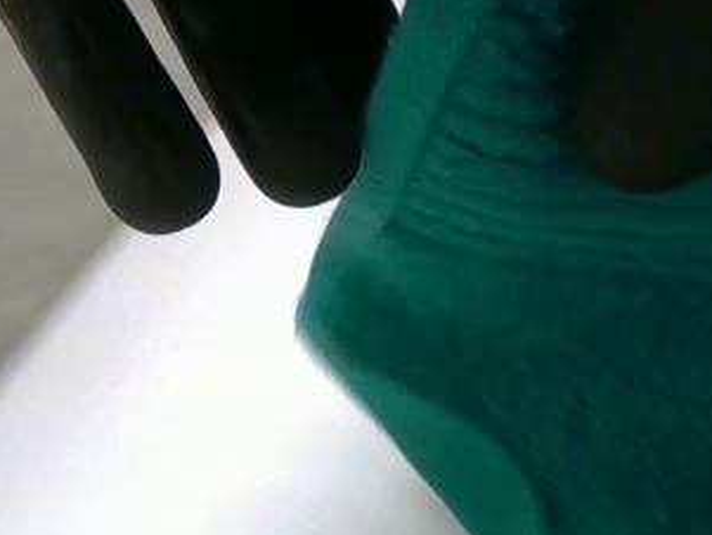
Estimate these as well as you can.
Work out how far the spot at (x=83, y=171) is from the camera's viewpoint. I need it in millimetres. Approximately 598mm.
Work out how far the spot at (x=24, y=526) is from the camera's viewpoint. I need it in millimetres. Approximately 386mm.
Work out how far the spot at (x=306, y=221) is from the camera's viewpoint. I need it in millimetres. Approximately 402mm.
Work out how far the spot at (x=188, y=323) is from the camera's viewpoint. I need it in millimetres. Approximately 416mm.
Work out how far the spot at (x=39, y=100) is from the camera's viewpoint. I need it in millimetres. Approximately 584mm.
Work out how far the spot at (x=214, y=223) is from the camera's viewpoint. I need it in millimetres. Approximately 497mm.
